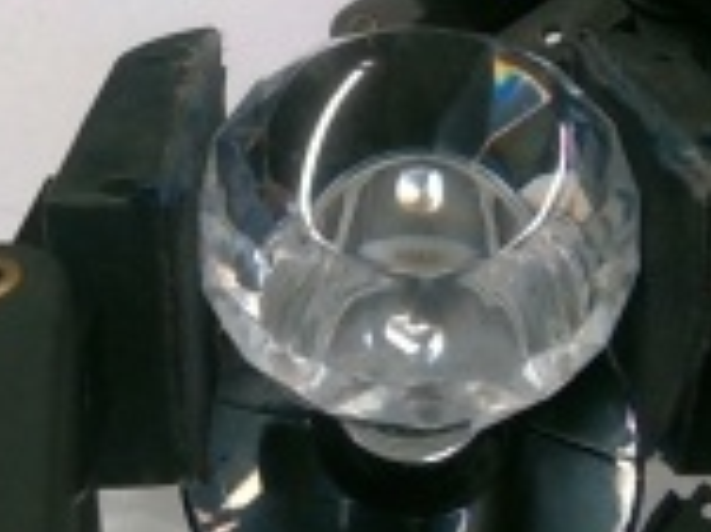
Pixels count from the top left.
What's the depth to point 2,134?
[A] 14.7cm [B] 3.4cm [C] 7.1cm [D] 30.6cm
Answer: D
Determine the distance from point 694,40 to point 331,501.
[A] 12.9cm [B] 8.2cm
Answer: B
How far does the camera sit from point 473,369?
[A] 8.3cm [B] 16.3cm
Answer: A
Between point 586,440 and point 2,134, how far is it?
[A] 41.0cm [B] 24.3cm
Answer: B
Now determine: point 426,68 or point 661,529, which is farther from the camera?
[A] point 426,68 [B] point 661,529
Answer: B
Tell me the distance between the camera and point 586,440.
[A] 2.4cm [B] 5.1cm [C] 11.0cm
Answer: C
How far away from the viewer does point 331,501 sit?
[A] 11.0cm [B] 6.7cm [C] 4.1cm [D] 18.0cm
Answer: A
